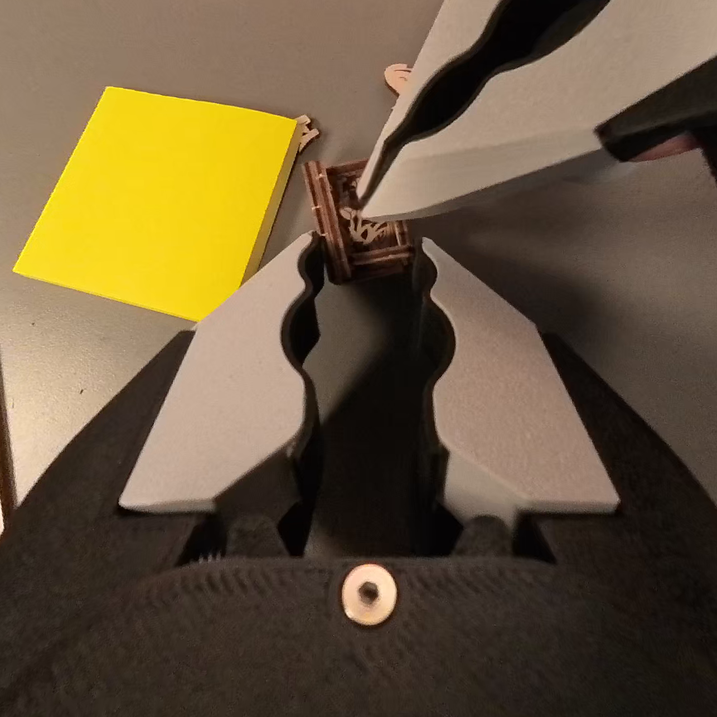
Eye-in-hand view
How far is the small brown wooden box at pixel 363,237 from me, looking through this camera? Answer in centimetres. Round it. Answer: Estimated at 13 cm.
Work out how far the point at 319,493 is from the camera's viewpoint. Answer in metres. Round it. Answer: About 0.14 m.
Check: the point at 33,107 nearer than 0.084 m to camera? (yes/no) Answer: No.
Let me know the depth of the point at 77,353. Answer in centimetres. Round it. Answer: It's roughly 15 cm from the lens.
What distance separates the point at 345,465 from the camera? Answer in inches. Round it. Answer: It's about 6 in away.
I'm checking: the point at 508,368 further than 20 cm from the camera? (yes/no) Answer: No.
